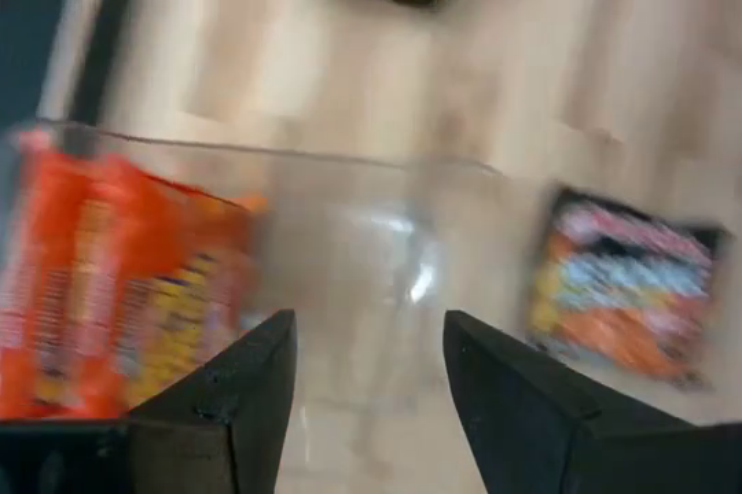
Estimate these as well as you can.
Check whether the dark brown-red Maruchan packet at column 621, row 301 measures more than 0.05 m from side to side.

yes

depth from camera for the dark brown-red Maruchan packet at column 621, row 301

0.292 m

